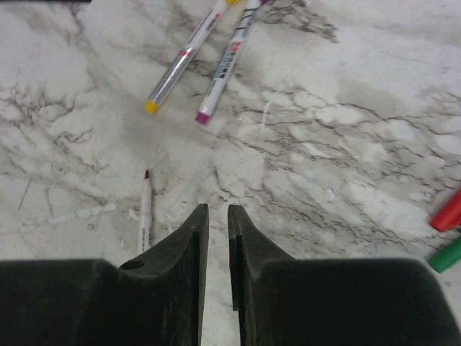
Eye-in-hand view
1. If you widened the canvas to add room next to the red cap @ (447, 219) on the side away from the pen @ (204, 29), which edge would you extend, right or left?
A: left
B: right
B
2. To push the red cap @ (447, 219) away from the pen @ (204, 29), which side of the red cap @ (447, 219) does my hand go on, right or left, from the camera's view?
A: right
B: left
B
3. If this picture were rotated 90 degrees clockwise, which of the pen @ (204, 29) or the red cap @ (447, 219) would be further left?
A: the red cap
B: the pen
A
